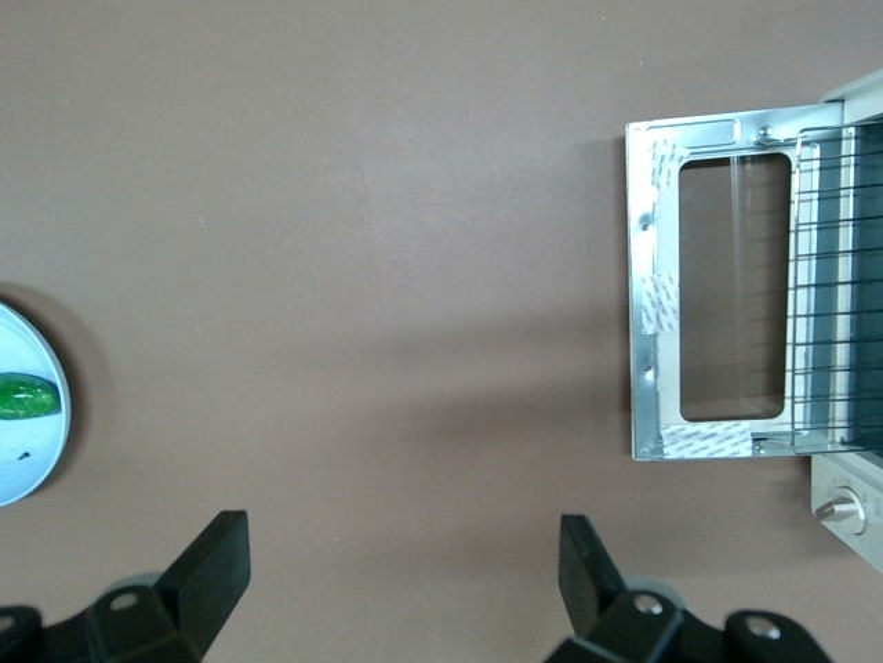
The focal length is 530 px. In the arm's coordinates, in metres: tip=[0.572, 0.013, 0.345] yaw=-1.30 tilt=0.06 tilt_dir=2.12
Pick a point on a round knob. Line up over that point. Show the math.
Round knob: pixel (845, 507)
Where the gripper would land: (460, 334)
Offset right in the picture ≈ 0.308 m
Offset up in the picture ≈ -0.129 m
Picture right, in the arm's axes = (cos(yaw), sin(yaw)) = (cos(-1.30), sin(-1.30)) = (0.267, -0.964)
Picture up, in the arm's axes = (-sin(yaw), cos(yaw)) = (0.964, 0.267)
Move = offset right × picture right + offset up × picture up = 0.308 × (0.267, -0.964) + (-0.129) × (0.964, 0.267) = (-0.042, -0.331) m
Goal = tip + move = (0.572, 0.013) + (-0.042, -0.331) = (0.530, -0.318) m
Length of the move = √((-0.042)² + (-0.331)²) = 0.334 m
Lined up before moving (within 0.02 m)? 0.334 ≥ 0.02, so no
